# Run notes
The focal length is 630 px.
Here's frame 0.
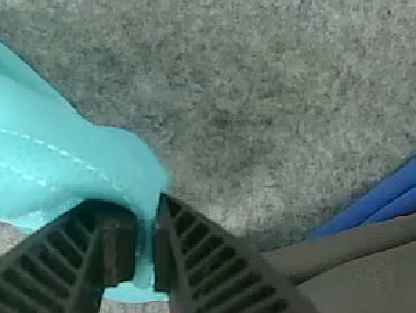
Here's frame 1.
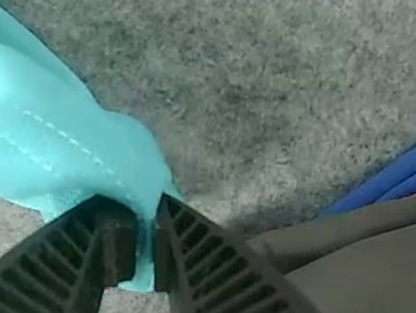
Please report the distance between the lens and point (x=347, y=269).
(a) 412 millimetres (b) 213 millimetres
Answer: (b) 213 millimetres
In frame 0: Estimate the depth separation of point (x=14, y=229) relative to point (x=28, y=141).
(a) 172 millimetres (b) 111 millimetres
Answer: (b) 111 millimetres
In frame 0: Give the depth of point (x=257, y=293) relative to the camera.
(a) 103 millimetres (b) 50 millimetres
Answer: (a) 103 millimetres
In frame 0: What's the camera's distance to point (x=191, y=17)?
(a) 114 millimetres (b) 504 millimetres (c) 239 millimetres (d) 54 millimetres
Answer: (c) 239 millimetres
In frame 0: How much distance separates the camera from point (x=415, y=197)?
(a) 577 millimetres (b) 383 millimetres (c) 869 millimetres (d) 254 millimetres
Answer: (d) 254 millimetres
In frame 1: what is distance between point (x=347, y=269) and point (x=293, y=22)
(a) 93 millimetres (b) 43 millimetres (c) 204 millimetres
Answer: (a) 93 millimetres
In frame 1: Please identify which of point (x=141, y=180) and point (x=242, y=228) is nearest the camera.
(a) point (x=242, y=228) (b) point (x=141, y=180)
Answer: (b) point (x=141, y=180)
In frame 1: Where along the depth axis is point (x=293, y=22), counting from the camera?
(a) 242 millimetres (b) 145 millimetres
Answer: (a) 242 millimetres
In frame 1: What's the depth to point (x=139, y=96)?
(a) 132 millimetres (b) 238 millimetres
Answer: (b) 238 millimetres
